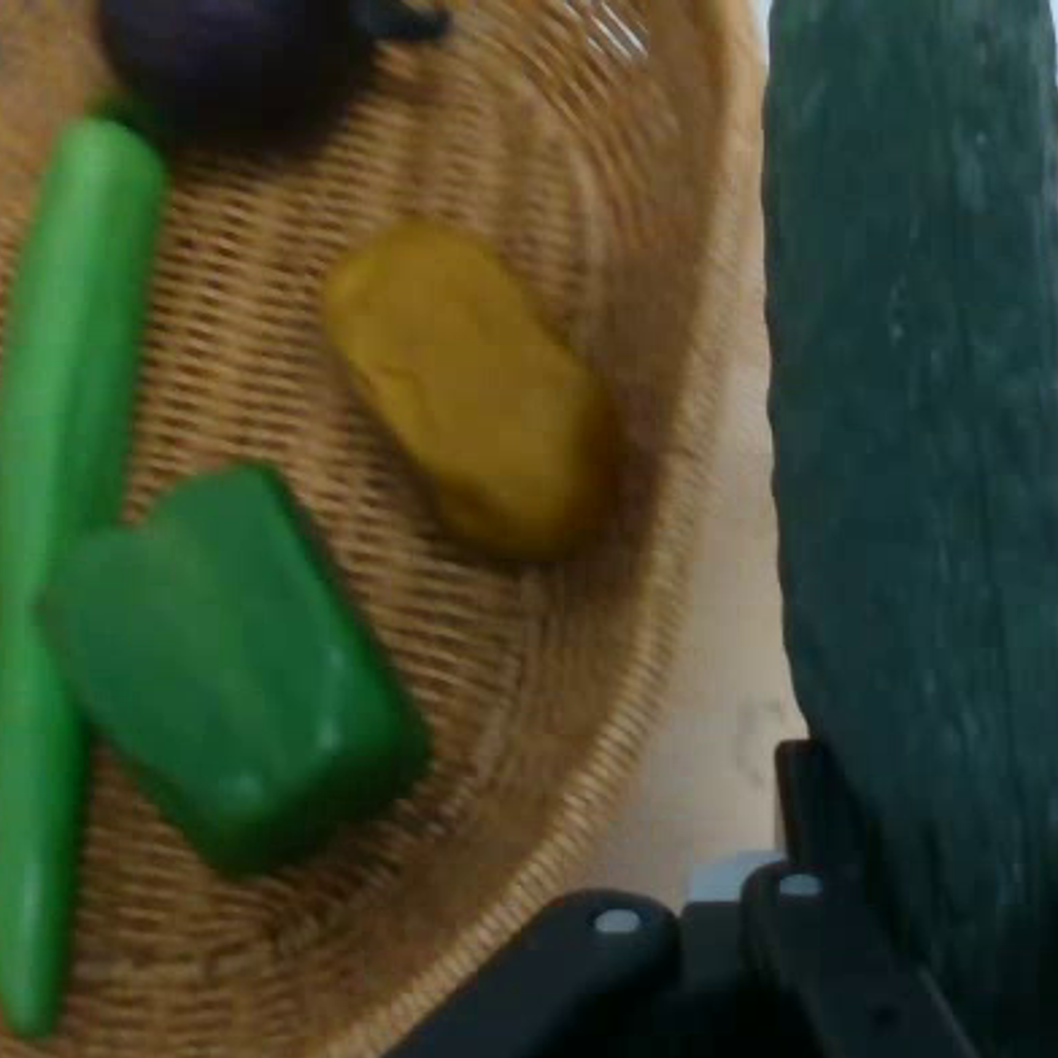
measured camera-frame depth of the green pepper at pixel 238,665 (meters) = 0.346
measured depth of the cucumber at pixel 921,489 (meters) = 0.175
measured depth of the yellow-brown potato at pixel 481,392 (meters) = 0.367
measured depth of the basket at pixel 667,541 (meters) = 0.336
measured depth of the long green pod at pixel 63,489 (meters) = 0.403
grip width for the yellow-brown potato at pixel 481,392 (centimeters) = 4.5
